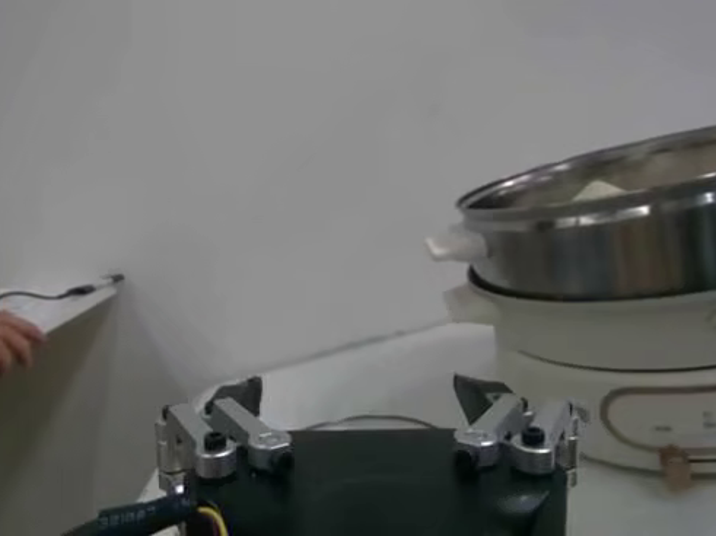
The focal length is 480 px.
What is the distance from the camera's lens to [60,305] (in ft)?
2.152

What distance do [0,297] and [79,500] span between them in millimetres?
463

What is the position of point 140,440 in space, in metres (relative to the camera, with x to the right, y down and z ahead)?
(-0.391, 0.310, 0.835)

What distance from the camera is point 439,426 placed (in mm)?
509

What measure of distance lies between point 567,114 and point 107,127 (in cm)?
69.3

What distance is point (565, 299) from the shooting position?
1.166 ft

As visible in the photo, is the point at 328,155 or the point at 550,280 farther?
the point at 328,155

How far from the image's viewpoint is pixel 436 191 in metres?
0.744

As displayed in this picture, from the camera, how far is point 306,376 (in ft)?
2.390

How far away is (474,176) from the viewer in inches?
29.13

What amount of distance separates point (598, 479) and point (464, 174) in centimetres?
47.6

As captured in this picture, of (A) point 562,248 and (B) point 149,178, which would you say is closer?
(A) point 562,248

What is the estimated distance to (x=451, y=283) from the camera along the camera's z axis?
0.776m

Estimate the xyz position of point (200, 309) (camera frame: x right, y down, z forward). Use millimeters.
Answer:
(-262, 69, 785)

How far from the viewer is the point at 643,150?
0.535m

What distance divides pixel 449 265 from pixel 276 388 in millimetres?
329

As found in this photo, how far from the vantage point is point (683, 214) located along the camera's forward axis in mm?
303

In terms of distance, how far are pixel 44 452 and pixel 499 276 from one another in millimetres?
880

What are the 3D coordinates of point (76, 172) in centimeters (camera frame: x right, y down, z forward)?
(-44.6, -15.1, 73.5)

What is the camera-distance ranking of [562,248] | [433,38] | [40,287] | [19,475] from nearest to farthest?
[562,248]
[433,38]
[40,287]
[19,475]

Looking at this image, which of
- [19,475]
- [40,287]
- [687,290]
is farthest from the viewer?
[19,475]

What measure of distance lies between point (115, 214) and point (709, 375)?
76.6cm

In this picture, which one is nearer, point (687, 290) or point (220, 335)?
point (687, 290)
